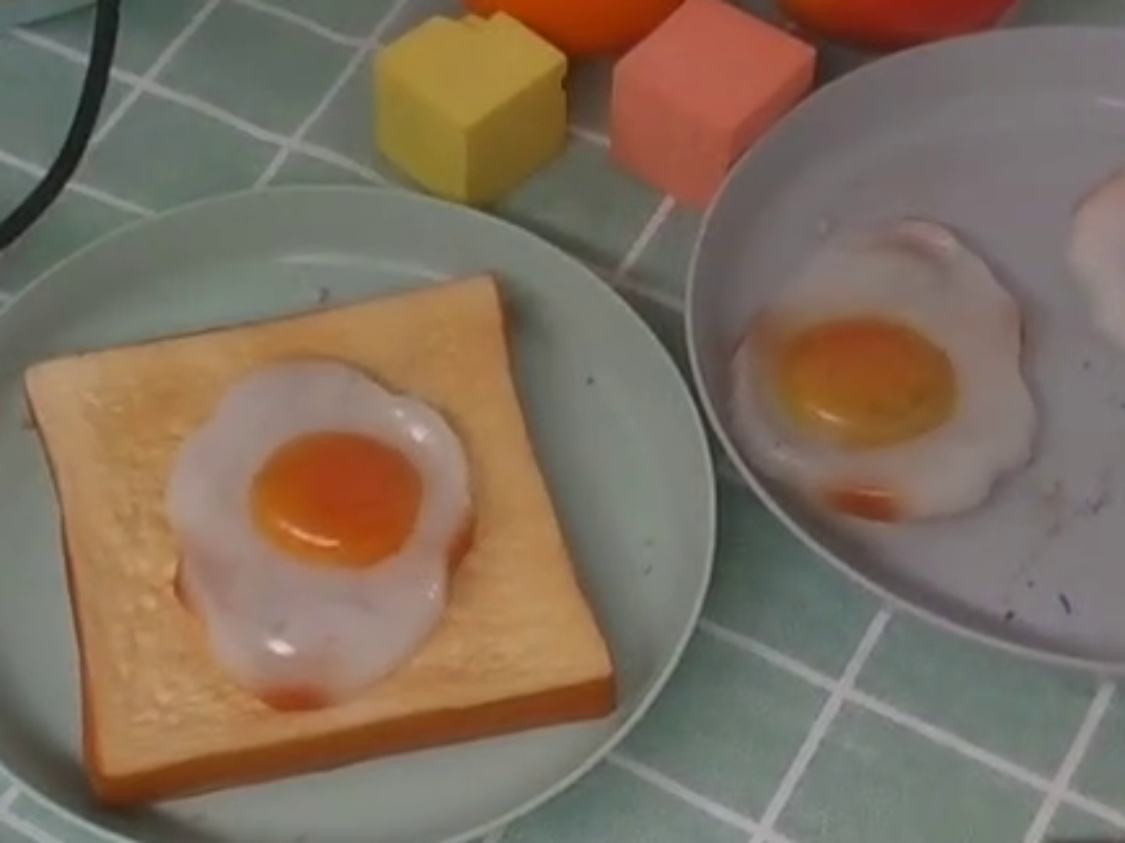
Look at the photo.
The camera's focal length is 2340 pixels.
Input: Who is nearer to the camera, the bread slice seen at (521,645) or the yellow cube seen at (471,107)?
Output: bread slice
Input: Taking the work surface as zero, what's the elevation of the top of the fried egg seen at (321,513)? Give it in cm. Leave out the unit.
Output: 4.0
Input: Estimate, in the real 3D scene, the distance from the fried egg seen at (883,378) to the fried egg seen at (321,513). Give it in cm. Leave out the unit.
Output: 14.0
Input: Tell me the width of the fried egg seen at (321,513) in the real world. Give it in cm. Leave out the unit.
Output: 6.9
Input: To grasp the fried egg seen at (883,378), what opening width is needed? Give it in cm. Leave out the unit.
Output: 7.1
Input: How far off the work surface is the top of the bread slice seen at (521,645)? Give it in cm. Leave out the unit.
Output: 3.8
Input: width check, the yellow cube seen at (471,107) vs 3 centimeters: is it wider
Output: Yes.
